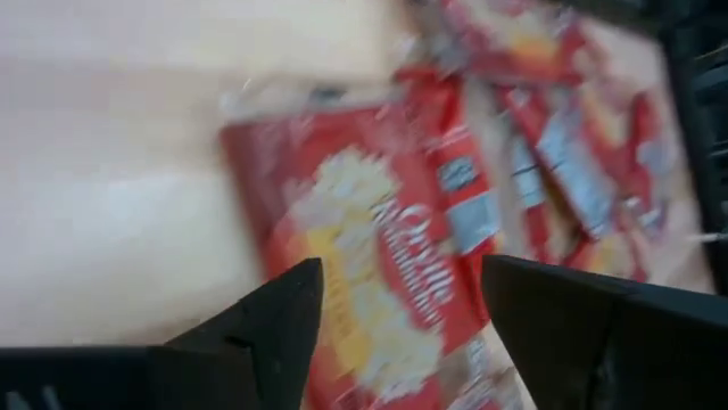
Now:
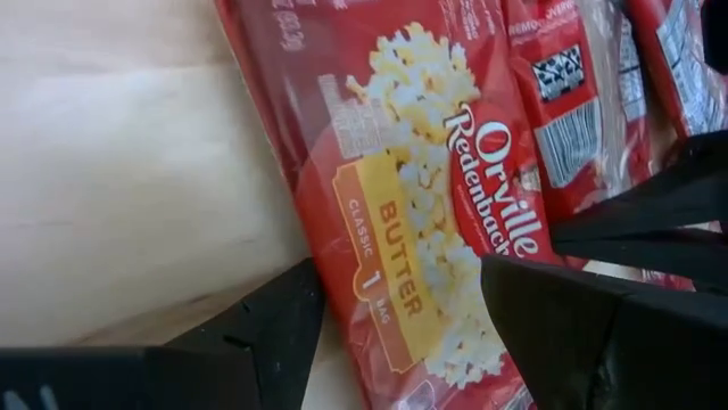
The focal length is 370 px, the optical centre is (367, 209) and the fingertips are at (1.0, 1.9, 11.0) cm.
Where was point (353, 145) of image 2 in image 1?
[302, 224]
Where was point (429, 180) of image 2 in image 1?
[359, 246]
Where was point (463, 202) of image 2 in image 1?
[388, 262]
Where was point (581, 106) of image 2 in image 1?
[479, 195]
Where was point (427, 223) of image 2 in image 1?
[358, 275]
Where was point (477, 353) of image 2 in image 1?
[400, 374]
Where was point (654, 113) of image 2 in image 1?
[554, 201]
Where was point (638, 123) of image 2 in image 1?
[535, 207]
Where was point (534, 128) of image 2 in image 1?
[443, 210]
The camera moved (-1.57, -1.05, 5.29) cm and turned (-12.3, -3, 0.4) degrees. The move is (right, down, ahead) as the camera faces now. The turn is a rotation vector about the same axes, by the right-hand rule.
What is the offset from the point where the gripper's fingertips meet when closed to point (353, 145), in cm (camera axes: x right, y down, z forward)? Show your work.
Same point in image 1: (302, 224)
Lens distortion: small
Without the rotation = (302, 224) rotated by (12.3, 3, -0.4) degrees = (321, 144)
Shift in x = 321 - 353 = -32 px
Pixels from centre = 321 - 367 = -46 px
Depth = (focal length * move right - pixels from centre * move ahead) / shift = (370 * (-1.57) - (-46) * 5.29) / (-32) = (-580.9 - (-243.34)) / (-32) = -337.56 / (-32) = 10.5 cm
Right of the camera = (x - centre x) * depth / focal length = (353 - 367) * 10.5 / 370 = -0.4 cm
Down from the camera = (y - centre y) * depth / focal length = (145 - 209) * 10.5 / 370 = -1.8 cm
From the fingertips = (right, down, depth) - fingertips = (-0.4, -1.8, 10.5) - (1.0, 1.9, 11.0) = (-1.4, -3.7, -0.5) cm
If I closed now, would that point be between the fingertips? no
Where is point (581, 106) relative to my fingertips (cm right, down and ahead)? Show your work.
Same point in image 1: (479, 195)
Lens distortion: small
Without the rotation = (479, 195) rotated by (12.3, 3, -0.4) degrees = (504, 112)
Shift in x = 504 - 581 = -77 px
Pixels from centre = 504 - 367 = 137 px
Depth = (focal length * move right - pixels from centre * move ahead) / shift = (370 * (-1.57) - 137 * 5.29) / (-77) = (-580.9 - 724.73) / (-77) = -1305.63 / (-77) = 17.0 cm
Right of the camera ~ 10.0 cm
Down from the camera ~ -4.8 cm
From the fingertips = (right, down, depth) - fingertips = (10.0, -4.8, 17.0) - (1.0, 1.9, 11.0) = (9.0, -6.7, 6.0) cm
If I closed now, would that point be between the fingertips? no
